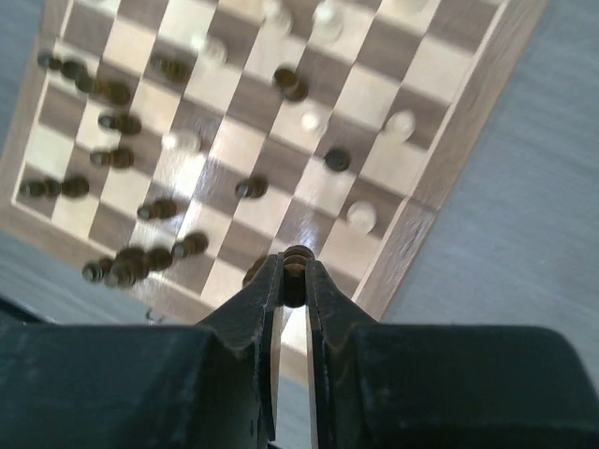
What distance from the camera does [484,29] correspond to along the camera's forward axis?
0.666ft

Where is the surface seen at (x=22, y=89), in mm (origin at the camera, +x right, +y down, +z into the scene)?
(-190, -92, 248)

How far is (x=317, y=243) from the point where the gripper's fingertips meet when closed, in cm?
8.4

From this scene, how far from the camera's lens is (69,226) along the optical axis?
10.15 inches

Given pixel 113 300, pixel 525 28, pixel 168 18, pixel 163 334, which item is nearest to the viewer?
pixel 163 334

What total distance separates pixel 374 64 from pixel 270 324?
0.182 m

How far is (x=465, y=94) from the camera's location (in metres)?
0.209

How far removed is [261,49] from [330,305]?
0.598 ft

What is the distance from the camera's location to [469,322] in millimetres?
250

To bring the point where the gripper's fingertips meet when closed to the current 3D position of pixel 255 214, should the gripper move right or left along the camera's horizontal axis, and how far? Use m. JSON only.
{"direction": "left", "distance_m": 0.027}

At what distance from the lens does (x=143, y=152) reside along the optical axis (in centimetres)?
24.1

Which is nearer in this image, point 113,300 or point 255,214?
point 255,214

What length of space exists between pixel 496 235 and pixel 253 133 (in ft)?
0.563

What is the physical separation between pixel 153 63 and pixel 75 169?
0.099 m

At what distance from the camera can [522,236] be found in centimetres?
23.8

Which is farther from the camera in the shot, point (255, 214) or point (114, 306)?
point (114, 306)

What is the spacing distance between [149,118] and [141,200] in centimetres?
5.5

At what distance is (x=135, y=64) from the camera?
23.4cm

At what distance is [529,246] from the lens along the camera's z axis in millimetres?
238

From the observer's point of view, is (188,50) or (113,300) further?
(113,300)

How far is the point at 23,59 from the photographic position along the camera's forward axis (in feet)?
0.894

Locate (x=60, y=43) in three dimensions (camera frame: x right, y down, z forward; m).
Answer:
(-0.159, -0.119, 0.239)

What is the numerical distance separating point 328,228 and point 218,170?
80 mm

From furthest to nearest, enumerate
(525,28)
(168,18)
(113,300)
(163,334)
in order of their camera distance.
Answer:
(113,300) > (168,18) > (525,28) > (163,334)

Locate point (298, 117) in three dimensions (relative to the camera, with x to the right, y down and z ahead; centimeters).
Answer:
(-0.2, -6.5, 22.3)

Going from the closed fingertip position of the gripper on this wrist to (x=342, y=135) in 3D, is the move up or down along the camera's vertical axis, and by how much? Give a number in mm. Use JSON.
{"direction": "up", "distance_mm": 72}

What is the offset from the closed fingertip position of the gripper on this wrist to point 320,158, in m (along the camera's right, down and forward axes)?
(0.015, -0.058, 0.076)
